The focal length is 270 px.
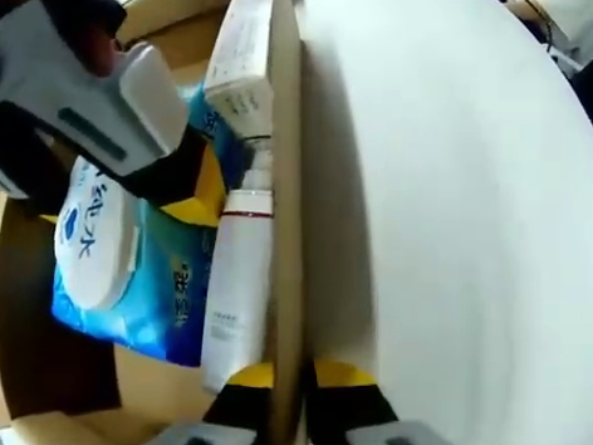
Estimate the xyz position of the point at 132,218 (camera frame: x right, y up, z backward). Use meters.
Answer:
(-0.066, 0.003, -0.094)

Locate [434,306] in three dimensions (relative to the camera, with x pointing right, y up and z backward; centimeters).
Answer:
(7.3, -4.2, -12.1)

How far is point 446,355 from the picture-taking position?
0.112 metres

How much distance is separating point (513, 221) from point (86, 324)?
240 mm

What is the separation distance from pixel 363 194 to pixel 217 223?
8.0cm

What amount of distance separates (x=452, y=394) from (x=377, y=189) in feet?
0.409

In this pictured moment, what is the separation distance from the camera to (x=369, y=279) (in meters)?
0.131

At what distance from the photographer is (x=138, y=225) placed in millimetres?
95

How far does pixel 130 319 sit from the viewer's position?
0.086 metres

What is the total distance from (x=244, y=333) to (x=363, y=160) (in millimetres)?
114

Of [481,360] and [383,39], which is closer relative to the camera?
[481,360]

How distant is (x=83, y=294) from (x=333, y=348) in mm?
124

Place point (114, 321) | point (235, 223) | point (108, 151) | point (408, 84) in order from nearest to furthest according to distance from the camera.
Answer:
point (108, 151) < point (114, 321) < point (235, 223) < point (408, 84)

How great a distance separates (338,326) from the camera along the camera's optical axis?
127 mm

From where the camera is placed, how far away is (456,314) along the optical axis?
4.61 inches

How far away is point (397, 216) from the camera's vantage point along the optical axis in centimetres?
13.8

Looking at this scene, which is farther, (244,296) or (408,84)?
(408,84)

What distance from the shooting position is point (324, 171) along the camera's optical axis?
6.01 inches

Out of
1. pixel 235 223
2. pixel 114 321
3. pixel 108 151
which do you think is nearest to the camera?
pixel 108 151

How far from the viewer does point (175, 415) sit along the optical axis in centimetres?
12.1

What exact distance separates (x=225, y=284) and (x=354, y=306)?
0.066m

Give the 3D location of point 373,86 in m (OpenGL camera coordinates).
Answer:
(0.055, 0.098, -0.166)
